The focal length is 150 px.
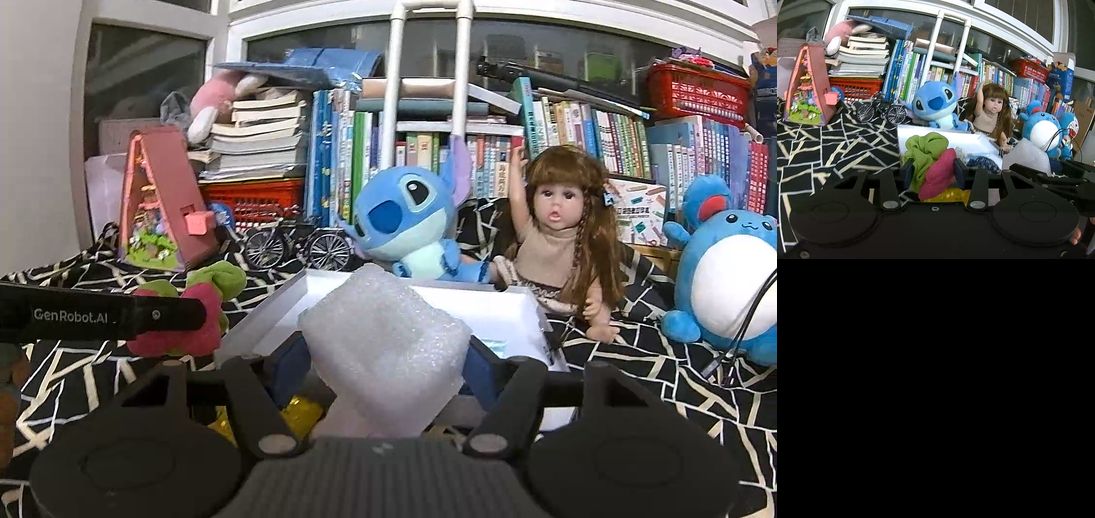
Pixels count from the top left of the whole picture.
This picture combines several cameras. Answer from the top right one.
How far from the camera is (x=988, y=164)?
0.330 m

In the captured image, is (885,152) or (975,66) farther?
(975,66)

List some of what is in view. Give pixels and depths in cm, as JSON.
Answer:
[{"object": "doll", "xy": [991, 114], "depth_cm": 52.1}, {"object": "toy bicycle", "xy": [880, 113], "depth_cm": 49.1}, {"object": "white box", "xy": [962, 139], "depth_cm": 48.8}, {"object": "black patterned cloth", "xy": [826, 139], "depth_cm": 30.4}, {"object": "blue patterned pouch", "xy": [984, 162], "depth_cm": 33.4}, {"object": "round blue plush", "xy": [1039, 130], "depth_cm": 50.6}]

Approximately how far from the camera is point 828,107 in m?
0.387

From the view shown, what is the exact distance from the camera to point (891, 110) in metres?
0.497

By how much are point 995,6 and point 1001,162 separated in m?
0.943

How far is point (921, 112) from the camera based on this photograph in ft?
1.539

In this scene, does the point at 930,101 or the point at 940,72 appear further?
the point at 940,72

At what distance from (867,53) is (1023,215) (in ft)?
1.785

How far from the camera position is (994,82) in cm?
64.4

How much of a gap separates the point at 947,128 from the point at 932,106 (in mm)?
93

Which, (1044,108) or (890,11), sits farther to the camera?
(1044,108)

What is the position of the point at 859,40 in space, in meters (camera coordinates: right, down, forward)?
(-0.282, -0.319, 0.436)

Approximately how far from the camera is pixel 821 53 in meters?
0.329

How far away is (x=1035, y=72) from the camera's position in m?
0.633

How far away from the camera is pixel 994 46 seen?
2.577ft

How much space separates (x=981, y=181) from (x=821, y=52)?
1.765 ft

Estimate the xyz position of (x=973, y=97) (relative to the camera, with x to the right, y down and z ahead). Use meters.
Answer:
(0.158, -0.116, 0.587)
